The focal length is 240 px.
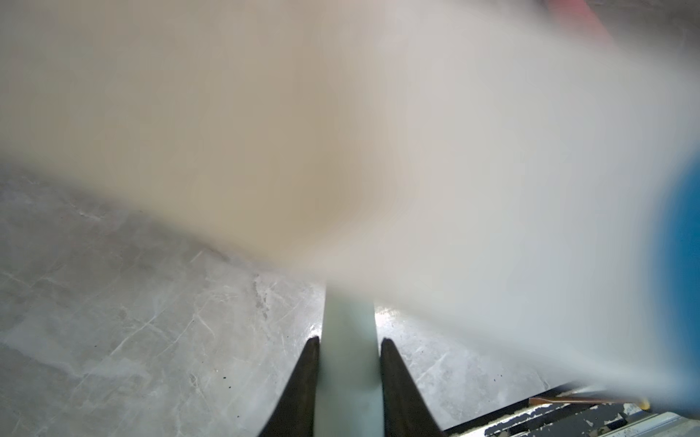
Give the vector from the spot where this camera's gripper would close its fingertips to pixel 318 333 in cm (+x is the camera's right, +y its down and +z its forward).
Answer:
(-2.6, 4.8, 12.3)

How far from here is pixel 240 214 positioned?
0.697 ft

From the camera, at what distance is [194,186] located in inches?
8.28

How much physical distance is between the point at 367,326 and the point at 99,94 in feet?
0.92

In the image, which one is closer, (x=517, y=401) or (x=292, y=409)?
(x=292, y=409)

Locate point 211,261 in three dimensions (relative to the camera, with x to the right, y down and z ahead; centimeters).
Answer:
(-11.8, 3.7, 21.2)

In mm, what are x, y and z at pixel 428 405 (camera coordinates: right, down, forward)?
(73, 163, 225)

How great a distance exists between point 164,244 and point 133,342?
8.4 cm

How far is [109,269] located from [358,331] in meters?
0.24

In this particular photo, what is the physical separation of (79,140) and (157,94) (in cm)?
7.3

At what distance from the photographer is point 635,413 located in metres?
0.23

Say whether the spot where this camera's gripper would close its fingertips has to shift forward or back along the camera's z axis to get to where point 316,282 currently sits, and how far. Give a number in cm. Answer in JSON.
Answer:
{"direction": "forward", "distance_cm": 12.2}

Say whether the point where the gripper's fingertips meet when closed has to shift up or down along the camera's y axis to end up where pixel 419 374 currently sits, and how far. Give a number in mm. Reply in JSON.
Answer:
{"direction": "down", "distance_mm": 85}

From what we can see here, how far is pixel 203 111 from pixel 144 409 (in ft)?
0.81

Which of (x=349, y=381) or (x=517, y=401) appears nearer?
(x=349, y=381)

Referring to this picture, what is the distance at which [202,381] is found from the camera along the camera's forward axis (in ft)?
0.70

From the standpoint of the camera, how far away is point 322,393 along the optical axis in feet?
0.24

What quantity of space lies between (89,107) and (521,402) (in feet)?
1.49

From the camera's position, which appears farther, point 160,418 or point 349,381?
point 160,418

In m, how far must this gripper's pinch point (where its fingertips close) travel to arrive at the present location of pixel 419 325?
0.15

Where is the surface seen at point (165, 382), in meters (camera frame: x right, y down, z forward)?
(-0.159, 0.135, 0.213)

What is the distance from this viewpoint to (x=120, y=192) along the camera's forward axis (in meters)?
0.21

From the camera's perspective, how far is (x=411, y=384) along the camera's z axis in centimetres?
7.2

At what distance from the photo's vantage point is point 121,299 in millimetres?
209

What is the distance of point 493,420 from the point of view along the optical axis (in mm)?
229
